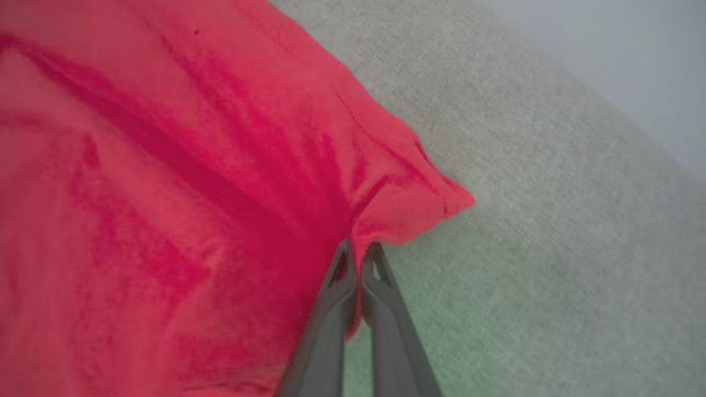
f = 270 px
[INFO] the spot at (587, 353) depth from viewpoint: 14 centimetres.
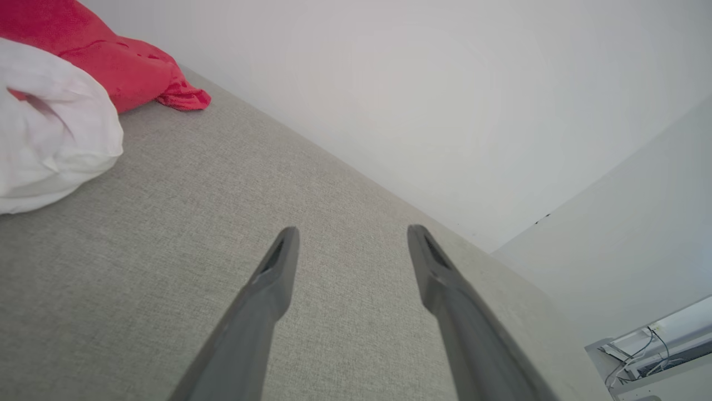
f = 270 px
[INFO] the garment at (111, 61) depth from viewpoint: 23 centimetres.
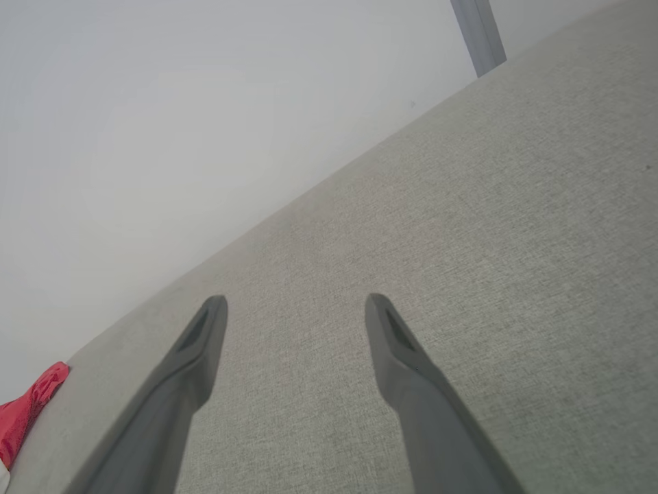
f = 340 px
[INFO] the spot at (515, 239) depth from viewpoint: 22 centimetres.
